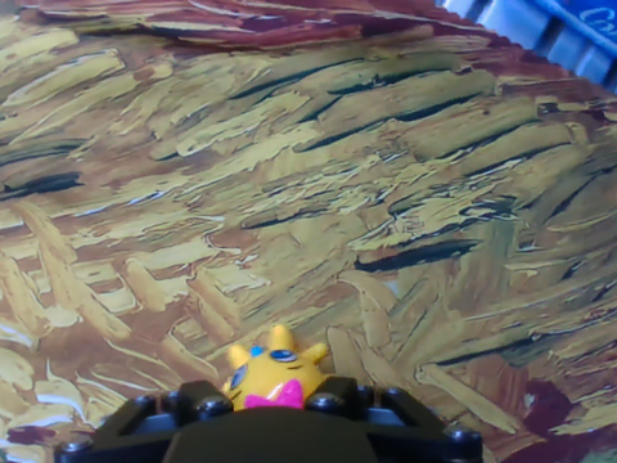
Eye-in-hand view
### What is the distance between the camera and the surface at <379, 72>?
307 mm

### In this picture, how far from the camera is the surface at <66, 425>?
293 mm

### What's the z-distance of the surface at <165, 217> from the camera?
300 mm

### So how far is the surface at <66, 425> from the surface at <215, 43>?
212 mm

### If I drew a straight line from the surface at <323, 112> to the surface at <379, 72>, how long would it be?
36 mm

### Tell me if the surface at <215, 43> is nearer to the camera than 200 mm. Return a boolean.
false

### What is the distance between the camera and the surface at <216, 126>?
303 mm

